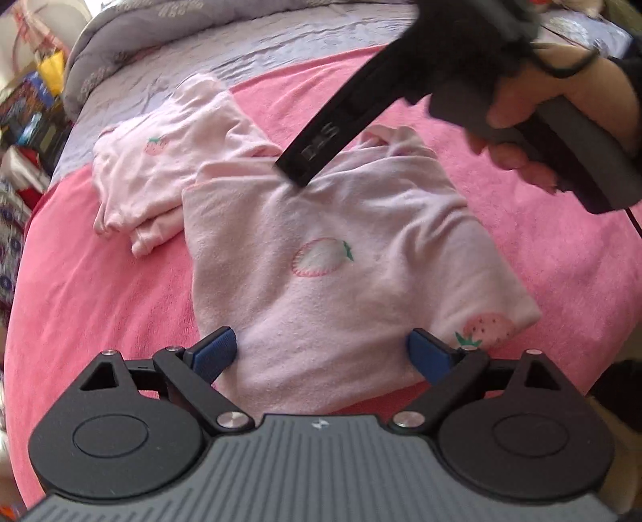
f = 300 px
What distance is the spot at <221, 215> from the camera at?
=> 18.4 cm
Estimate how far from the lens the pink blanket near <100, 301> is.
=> 22.0 cm
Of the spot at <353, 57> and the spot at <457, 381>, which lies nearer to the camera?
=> the spot at <457, 381>
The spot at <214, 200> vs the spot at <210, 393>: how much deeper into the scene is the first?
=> 11.8 cm
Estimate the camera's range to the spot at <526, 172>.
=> 12.9 cm
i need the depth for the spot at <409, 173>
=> 19.2 cm
